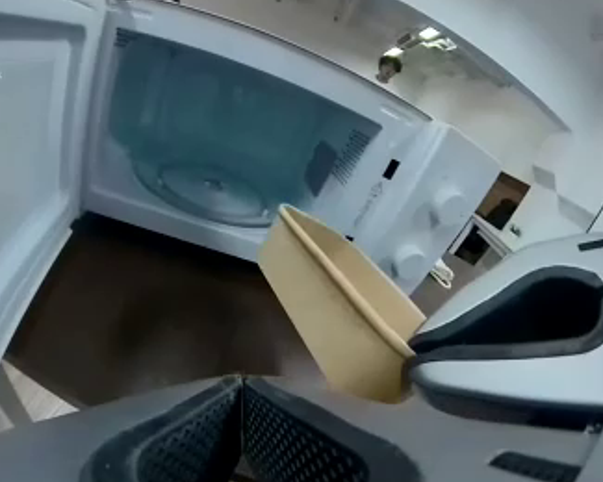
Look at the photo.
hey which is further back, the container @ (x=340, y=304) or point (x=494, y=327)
It's the container @ (x=340, y=304).
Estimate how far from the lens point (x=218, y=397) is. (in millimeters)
Close to 87mm.
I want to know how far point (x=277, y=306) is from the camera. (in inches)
Approximately 12.8in.
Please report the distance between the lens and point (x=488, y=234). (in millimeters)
It's about 2850mm away.
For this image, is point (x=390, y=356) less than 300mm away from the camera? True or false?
True
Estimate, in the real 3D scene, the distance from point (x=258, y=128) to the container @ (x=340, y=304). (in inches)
I'd say 16.8in.
